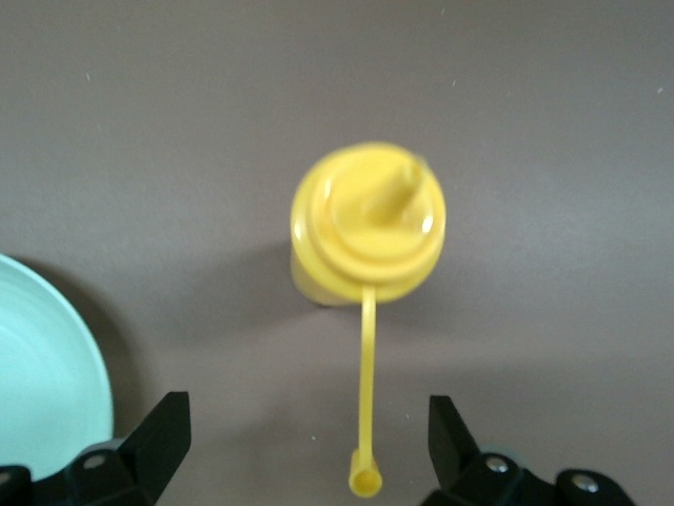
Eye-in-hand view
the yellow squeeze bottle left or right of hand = right
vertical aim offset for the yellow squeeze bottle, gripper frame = up 3 inches
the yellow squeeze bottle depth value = 5 inches
